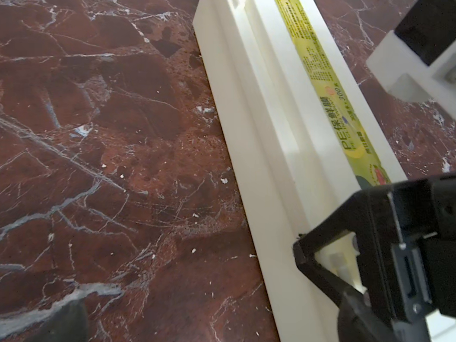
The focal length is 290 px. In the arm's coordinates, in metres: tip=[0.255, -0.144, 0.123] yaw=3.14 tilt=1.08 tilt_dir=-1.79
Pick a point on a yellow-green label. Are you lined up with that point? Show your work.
Yellow-green label: pixel (361, 155)
Spot straight below the gripper: (144, 330)
Offset right in the image ~ 0.120 m
Offset up in the image ~ 0.095 m
Image right, in the arm's axes = (cos(yaw), sin(yaw)) = (cos(3.14), sin(3.14)) = (-1.000, 0.002)
Image up, in the arm's axes = (-sin(yaw), cos(yaw)) = (-0.002, -1.000)
Move = offset right * image right + offset up * image up = 0.120 * (-1.000, 0.002) + 0.095 * (-0.002, -1.000) = (-0.120, -0.095) m
Goal = tip + move = (0.255, -0.144) + (-0.120, -0.095) = (0.135, -0.239) m
Distance to move = sqrt((-0.120)**2 + (-0.095)**2) = 0.153 m
Lined up (within 0.02 m)? 0.153 >= 0.02, so no
